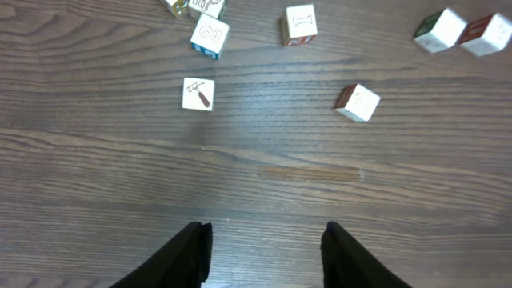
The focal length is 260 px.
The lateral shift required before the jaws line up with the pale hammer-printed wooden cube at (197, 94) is 5.9 centimeters left.
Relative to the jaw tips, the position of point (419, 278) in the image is lower.
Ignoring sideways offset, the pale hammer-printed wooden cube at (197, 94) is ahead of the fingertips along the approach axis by 18.3 centimeters.
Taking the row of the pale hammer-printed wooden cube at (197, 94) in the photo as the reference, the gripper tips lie below it.
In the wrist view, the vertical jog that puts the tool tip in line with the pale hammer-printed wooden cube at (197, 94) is 0.3 centimeters up.
